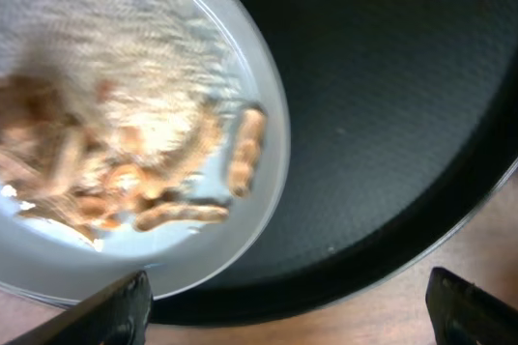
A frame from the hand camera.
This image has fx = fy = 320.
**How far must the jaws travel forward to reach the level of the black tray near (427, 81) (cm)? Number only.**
10.3

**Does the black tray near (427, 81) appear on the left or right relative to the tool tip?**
right

